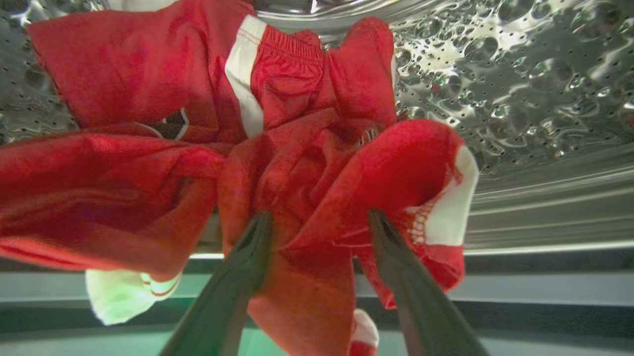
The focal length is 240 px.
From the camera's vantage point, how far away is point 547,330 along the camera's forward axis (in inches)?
6.91

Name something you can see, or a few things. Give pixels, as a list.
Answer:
- clothes [297,163]
